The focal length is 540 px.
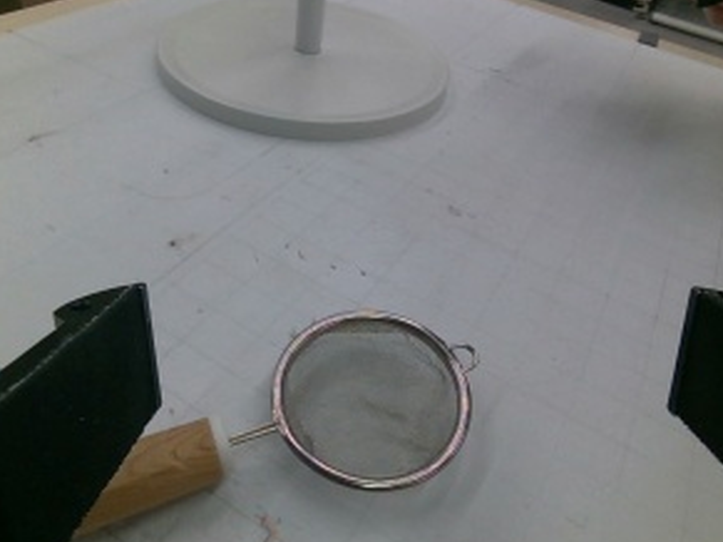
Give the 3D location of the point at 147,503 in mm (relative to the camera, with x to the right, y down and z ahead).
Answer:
(-64, 69, 159)

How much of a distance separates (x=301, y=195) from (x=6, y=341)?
5.99 inches

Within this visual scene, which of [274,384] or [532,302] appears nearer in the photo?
[274,384]

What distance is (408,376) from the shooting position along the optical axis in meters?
0.216

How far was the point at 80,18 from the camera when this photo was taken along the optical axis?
0.413m

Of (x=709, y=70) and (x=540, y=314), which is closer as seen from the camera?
(x=540, y=314)

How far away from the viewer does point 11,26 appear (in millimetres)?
390

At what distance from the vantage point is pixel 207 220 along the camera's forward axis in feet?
0.878

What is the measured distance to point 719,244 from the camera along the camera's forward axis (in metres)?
0.312

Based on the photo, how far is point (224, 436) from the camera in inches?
7.36

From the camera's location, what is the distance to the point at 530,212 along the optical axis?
1.014 feet

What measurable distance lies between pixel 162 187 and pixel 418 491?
19.7 centimetres

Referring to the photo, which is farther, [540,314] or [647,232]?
[647,232]

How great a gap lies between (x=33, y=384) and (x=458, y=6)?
0.579 meters

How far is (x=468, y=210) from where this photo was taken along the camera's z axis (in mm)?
302

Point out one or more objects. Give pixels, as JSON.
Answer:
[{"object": "small mesh strainer", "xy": [371, 399]}]

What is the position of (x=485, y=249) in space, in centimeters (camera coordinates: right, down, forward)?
(6.4, -1.1, 28.0)

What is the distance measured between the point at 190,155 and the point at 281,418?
180 millimetres
